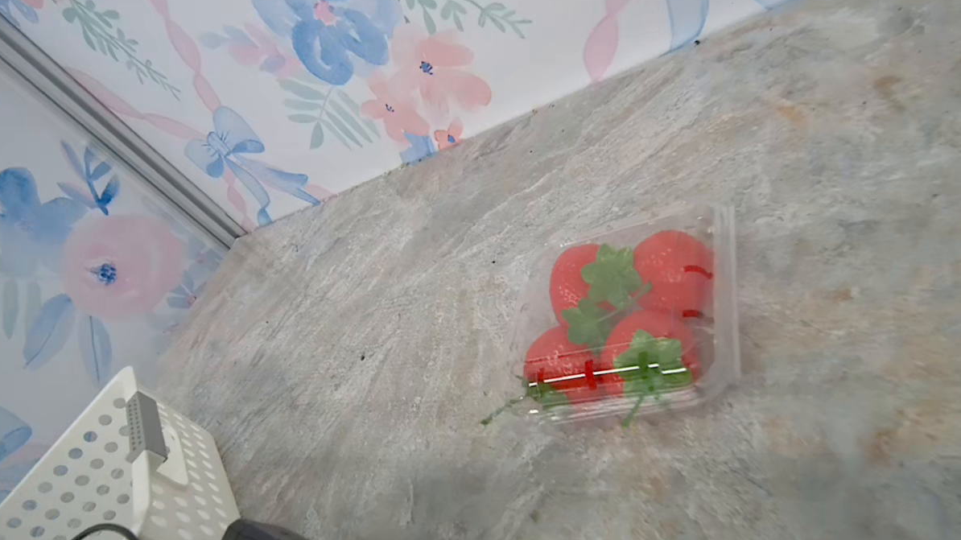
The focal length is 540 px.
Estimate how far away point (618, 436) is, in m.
0.24
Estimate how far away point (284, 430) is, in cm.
39.7
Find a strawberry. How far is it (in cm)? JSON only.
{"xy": [676, 263], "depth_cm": 22.4}
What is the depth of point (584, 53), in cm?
45.3
